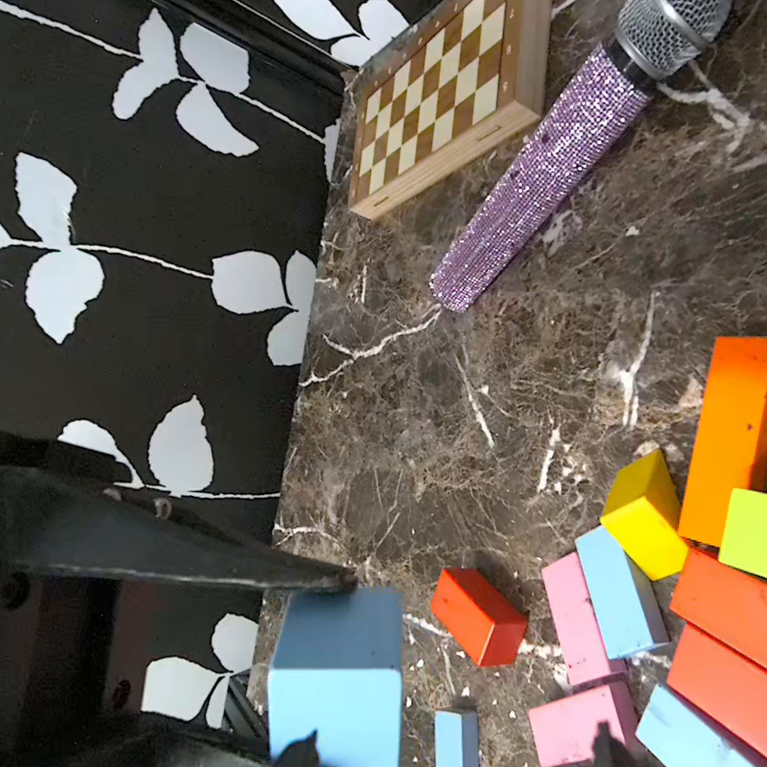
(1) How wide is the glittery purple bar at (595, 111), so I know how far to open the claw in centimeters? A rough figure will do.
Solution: 4 cm
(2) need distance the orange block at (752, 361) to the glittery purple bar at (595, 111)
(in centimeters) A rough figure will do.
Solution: 16 cm
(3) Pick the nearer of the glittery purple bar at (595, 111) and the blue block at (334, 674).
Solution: the blue block
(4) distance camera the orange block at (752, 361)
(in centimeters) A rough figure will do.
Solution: 26 cm
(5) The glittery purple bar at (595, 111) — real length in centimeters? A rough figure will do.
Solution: 18 cm
